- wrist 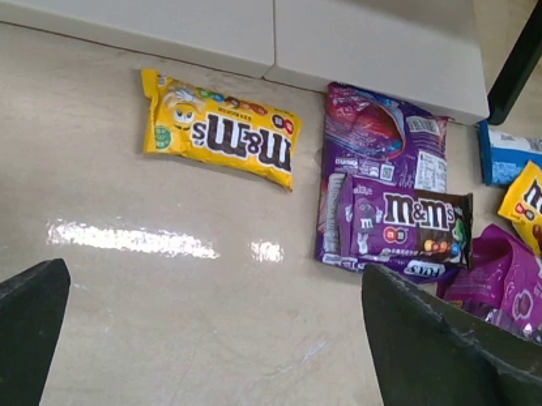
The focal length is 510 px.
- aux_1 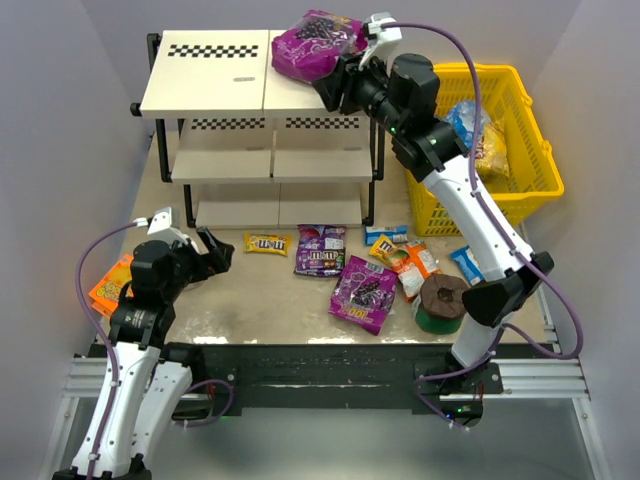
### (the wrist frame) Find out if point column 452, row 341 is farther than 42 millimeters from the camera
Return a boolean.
true

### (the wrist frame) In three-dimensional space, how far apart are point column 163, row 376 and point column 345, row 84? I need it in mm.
256 millimeters

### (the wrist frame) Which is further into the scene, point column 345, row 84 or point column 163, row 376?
point column 345, row 84

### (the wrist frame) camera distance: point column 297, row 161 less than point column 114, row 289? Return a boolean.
false

